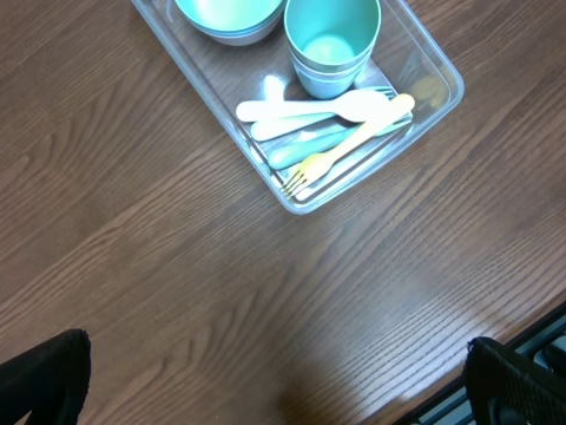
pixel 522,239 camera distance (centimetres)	41.1
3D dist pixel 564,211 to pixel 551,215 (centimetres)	1.4
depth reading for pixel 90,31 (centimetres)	43.7
